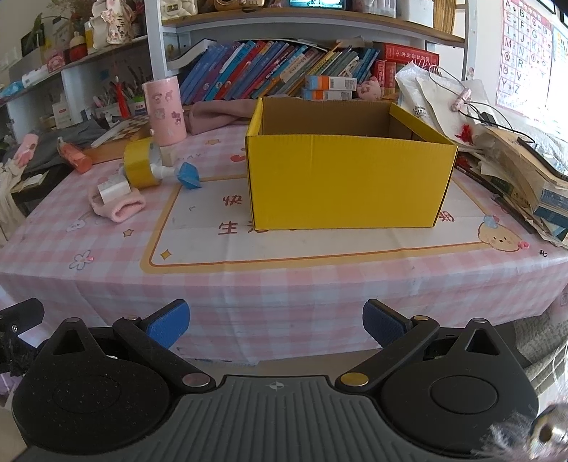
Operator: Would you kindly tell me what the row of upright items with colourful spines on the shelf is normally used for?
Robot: They are books, which are normally used for reading.
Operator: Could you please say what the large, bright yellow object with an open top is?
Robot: It is an open box.
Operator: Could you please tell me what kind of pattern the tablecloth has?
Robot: A pink and white checked pattern.
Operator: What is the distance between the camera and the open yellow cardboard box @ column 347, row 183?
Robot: 27.6 centimeters
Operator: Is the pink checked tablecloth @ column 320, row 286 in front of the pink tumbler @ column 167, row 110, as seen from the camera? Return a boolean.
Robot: true
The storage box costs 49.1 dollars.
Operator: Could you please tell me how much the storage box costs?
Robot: The storage box costs 49.1 dollars.
